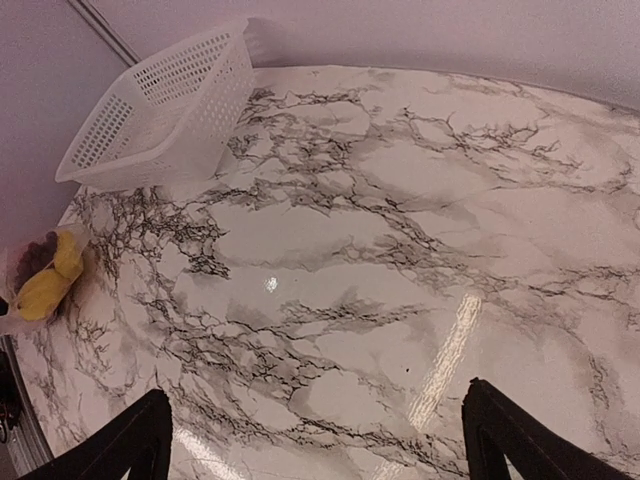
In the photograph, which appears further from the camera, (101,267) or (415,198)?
(101,267)

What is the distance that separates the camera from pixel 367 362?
0.833ft

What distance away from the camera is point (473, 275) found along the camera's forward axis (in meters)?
0.250

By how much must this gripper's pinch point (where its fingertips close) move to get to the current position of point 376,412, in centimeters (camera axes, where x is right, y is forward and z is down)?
(4.7, 13.9, 7.9)

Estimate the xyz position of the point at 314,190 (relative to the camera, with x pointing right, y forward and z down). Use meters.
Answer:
(0.003, 0.353, -0.048)

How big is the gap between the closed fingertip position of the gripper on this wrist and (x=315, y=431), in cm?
18.0

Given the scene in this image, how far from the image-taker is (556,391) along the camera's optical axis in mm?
184

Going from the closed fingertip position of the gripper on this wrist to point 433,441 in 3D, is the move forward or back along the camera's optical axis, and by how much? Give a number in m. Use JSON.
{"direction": "forward", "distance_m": 0.112}

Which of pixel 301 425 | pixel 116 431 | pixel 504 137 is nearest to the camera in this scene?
pixel 116 431

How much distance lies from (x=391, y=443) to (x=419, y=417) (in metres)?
0.028

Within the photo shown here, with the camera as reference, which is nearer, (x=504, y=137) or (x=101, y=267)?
(x=504, y=137)

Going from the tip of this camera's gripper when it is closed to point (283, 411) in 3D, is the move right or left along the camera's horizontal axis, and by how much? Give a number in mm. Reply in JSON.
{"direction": "left", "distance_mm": 24}

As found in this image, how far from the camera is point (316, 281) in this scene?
305 millimetres

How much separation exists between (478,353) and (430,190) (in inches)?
5.89

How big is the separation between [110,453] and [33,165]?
834 mm

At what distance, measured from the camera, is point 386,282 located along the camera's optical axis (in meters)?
0.278

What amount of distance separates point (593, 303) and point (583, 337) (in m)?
0.028

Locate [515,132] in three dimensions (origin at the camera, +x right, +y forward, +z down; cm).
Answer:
(20.0, 28.7, -10.3)

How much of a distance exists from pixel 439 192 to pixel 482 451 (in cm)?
24.8

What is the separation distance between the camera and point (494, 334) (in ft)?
0.732

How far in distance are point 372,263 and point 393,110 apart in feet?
0.604

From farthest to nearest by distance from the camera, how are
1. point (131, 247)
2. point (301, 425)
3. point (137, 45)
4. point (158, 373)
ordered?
point (137, 45), point (131, 247), point (158, 373), point (301, 425)

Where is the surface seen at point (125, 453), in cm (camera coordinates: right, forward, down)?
(-4.5, 6.4, 5.2)

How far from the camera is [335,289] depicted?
0.966ft

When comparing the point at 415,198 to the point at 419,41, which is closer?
the point at 415,198

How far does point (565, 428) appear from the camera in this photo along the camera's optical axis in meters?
0.169

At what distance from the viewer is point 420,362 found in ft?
0.779
